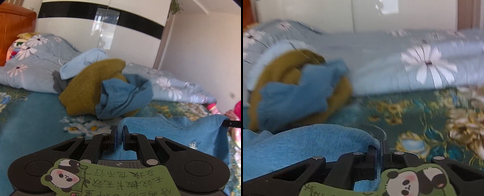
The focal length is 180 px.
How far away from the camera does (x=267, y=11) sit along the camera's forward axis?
1.661 meters

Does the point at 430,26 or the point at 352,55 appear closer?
the point at 352,55

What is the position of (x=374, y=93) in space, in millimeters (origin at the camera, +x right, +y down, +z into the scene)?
(33, -14, 586)

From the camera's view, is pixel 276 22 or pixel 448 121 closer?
pixel 448 121

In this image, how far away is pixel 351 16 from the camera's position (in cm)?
166.9

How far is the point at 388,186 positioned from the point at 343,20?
1.826m

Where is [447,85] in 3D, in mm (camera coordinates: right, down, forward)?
(273, -42, 560)

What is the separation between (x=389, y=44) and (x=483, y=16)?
2792mm

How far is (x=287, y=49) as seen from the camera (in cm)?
55.5

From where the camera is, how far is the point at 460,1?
2.686 meters

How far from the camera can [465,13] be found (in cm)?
276.8

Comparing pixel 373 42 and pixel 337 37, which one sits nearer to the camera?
pixel 373 42

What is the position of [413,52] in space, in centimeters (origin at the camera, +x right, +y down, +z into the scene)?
(18.5, -17.0, 65.7)

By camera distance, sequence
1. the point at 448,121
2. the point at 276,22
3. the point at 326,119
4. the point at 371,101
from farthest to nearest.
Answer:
the point at 276,22
the point at 371,101
the point at 326,119
the point at 448,121

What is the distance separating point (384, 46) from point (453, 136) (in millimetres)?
680

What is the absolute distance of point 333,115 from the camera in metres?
0.521

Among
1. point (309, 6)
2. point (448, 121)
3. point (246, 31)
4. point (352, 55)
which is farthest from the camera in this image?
point (309, 6)

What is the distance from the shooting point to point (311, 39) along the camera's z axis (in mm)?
1376

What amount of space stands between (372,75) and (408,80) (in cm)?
11.6

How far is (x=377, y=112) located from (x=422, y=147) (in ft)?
0.580

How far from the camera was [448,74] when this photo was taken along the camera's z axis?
551 mm

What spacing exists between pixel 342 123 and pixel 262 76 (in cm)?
28.7

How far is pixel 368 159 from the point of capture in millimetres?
97
